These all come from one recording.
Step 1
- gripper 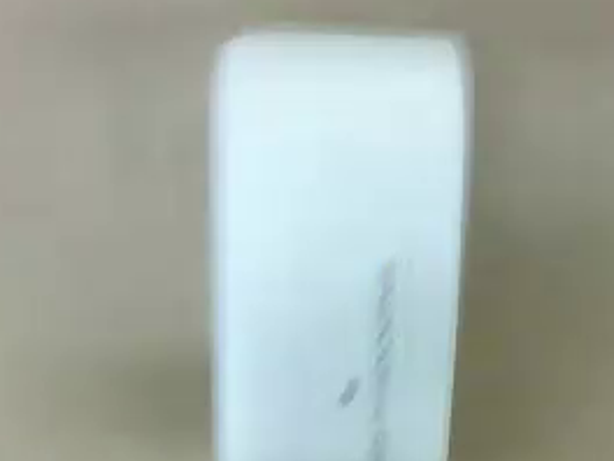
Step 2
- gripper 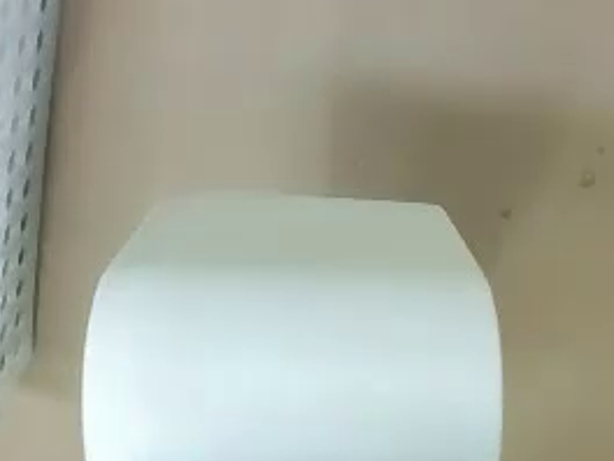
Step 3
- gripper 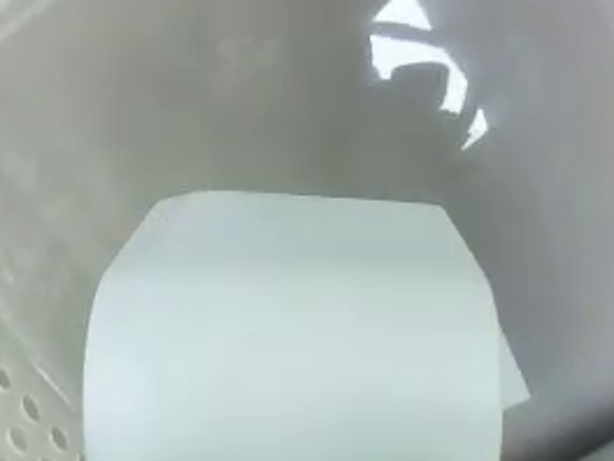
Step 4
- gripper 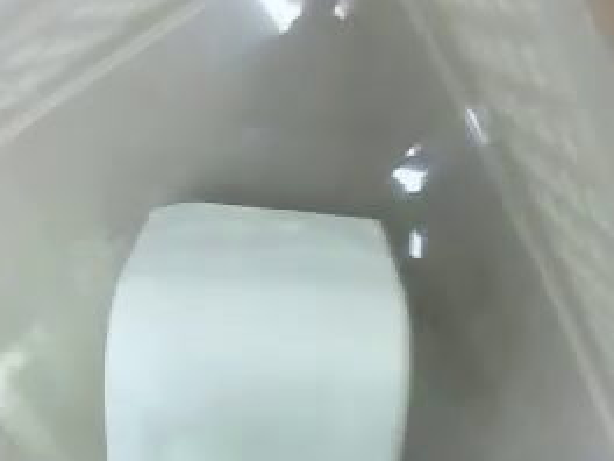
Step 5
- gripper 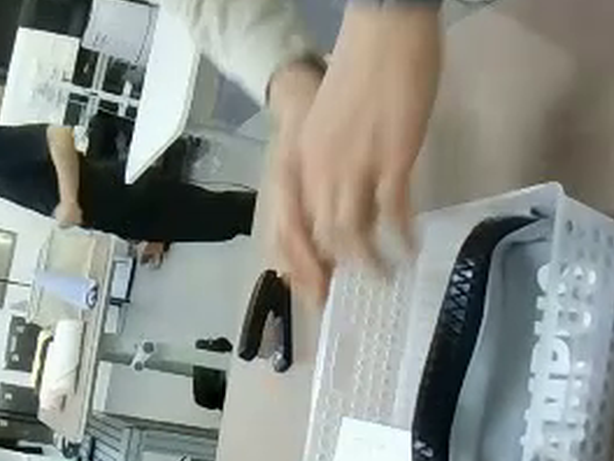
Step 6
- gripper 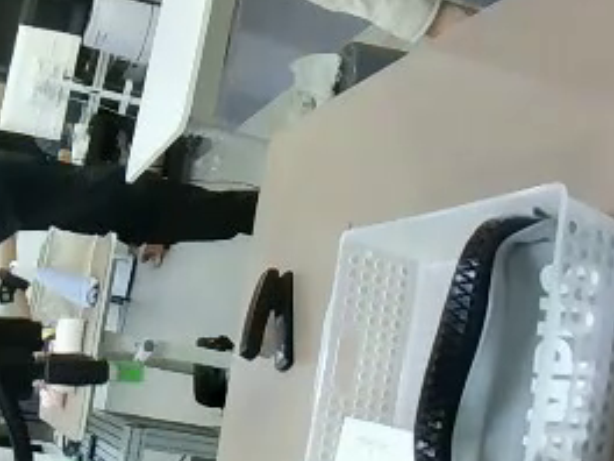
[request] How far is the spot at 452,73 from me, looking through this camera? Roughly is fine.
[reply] Roughly 83 centimetres.
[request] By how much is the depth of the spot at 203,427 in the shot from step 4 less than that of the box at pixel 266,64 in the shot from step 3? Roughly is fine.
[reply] 6 centimetres.
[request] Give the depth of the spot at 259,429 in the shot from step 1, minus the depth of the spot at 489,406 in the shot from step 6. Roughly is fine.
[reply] -34 centimetres.
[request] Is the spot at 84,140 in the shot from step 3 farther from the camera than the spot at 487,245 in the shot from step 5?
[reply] No.
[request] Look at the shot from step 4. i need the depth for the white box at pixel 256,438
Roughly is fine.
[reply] Roughly 13 centimetres.
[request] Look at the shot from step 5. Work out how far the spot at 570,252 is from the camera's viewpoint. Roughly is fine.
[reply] Roughly 49 centimetres.
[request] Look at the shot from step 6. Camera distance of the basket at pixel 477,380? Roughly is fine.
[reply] Roughly 52 centimetres.
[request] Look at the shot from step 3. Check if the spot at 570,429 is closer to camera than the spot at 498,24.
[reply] No.
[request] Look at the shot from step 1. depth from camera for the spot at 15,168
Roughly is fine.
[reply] Roughly 24 centimetres.
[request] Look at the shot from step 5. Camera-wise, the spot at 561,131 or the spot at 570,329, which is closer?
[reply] The spot at 570,329.
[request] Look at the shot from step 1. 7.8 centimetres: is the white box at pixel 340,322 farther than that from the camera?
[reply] Yes.
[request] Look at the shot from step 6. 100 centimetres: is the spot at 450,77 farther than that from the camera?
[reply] No.
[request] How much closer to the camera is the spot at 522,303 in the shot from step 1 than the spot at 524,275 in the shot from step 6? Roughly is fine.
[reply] 29 centimetres.
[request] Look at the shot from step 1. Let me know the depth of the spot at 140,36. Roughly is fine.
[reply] Roughly 23 centimetres.
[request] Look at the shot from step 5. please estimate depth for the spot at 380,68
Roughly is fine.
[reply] Roughly 49 centimetres.
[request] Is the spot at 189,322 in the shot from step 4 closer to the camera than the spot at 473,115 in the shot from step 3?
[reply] Yes.
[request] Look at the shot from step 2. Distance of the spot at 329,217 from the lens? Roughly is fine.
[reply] Roughly 11 centimetres.
